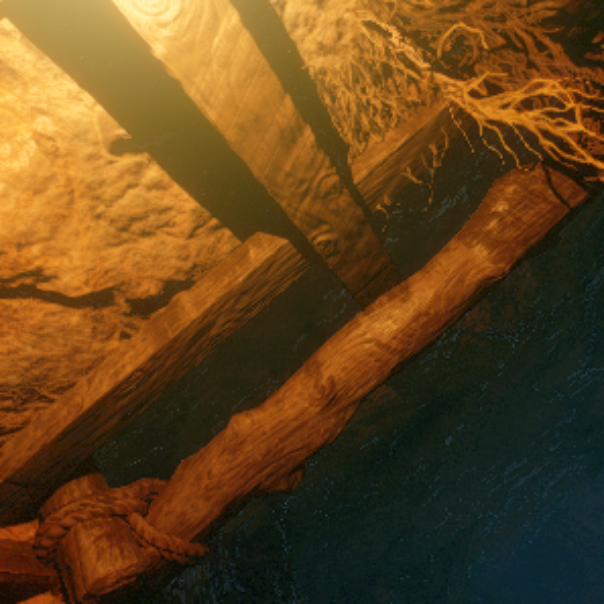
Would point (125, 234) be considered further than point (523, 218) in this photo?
No

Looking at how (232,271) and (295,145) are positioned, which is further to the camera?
(232,271)

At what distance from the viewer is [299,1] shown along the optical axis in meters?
2.53

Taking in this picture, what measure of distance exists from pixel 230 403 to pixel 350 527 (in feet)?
10.6

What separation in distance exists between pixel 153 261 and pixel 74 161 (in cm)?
61

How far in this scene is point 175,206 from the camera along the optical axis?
118 inches

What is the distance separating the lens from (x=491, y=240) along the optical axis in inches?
124

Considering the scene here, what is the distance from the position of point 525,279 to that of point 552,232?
241 cm

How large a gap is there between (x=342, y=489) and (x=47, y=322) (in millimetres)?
4118

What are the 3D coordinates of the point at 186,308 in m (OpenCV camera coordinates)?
(-0.50, 0.02, 3.02)

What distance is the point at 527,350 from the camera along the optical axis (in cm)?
632

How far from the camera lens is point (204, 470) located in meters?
3.30

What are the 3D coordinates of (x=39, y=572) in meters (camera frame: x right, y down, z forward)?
(-1.13, 1.19, 3.14)

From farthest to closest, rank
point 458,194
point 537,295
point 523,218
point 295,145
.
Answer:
point 537,295
point 458,194
point 523,218
point 295,145

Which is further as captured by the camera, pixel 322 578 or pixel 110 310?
pixel 322 578

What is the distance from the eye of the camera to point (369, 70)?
111 inches

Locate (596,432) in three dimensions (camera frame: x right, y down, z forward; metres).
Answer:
(4.57, 2.00, 9.59)

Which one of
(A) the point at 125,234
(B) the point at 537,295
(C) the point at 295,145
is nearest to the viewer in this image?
(C) the point at 295,145

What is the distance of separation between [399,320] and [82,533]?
1.73 meters

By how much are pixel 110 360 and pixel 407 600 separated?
302 inches

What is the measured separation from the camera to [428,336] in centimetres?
320

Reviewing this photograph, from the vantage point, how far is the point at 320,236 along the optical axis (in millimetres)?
2863

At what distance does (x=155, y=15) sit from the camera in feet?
6.10
